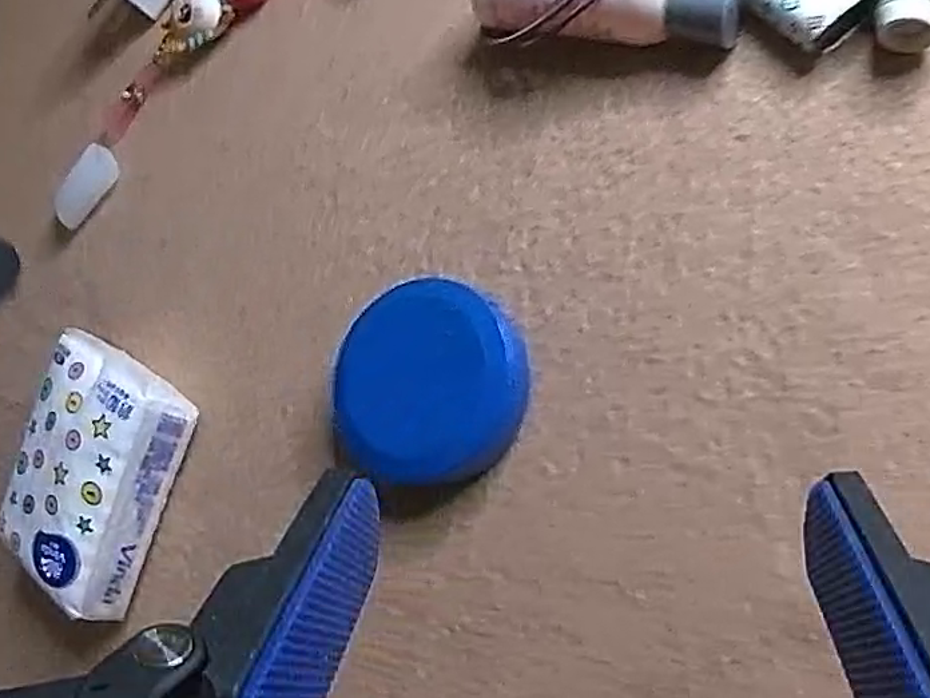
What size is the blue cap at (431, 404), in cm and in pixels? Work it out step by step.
True size ≈ 4.9 cm
Edges: (431, 277), (431, 483)
Size in the image = 483 - 277 = 206 px
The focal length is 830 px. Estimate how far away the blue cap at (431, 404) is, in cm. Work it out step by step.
Distance from the camera = focal length · true size / size in the image = 830 · 4.9 / 206 = 19.7 cm
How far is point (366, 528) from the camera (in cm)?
10.8
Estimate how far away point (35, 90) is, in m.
0.328
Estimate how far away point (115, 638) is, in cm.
21.3
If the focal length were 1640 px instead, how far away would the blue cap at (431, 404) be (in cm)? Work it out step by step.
Distance from the camera = focal length · true size / size in the image = 1640 · 4.9 / 206 = 39.0 cm
